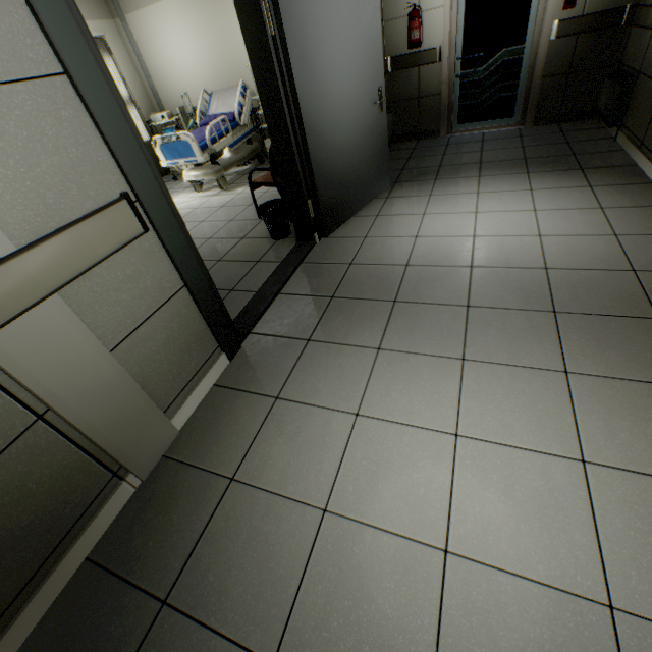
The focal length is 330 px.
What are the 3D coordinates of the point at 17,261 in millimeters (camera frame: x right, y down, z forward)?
(-1060, -222, 1121)

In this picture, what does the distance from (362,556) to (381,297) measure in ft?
5.49

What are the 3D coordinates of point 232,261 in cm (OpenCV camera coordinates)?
(-99, -68, 345)

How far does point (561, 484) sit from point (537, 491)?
11cm

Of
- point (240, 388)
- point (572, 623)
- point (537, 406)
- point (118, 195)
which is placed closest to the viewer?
point (572, 623)

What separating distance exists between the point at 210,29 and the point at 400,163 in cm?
417

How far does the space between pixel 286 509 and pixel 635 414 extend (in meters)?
1.64

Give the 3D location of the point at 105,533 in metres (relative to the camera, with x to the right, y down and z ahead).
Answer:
(-1.04, 0.98, 1.54)

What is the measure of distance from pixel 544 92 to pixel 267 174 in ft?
13.7

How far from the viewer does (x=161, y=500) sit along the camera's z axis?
1.60m

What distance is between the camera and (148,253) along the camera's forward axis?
1634 millimetres

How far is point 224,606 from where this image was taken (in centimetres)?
124

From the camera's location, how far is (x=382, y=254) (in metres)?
2.97

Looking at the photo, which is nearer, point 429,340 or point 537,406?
point 537,406

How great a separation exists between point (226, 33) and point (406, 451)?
719 centimetres

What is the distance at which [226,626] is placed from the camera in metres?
1.20

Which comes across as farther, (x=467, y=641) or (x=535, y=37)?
(x=535, y=37)

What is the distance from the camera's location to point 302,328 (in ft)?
7.86

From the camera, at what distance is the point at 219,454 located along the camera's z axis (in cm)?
174

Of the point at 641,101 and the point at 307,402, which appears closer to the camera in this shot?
the point at 307,402

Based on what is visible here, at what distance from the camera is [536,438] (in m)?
1.49

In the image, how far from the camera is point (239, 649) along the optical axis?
114 centimetres

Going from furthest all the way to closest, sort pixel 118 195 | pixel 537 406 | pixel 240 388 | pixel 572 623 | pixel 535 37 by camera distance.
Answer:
1. pixel 535 37
2. pixel 240 388
3. pixel 537 406
4. pixel 118 195
5. pixel 572 623
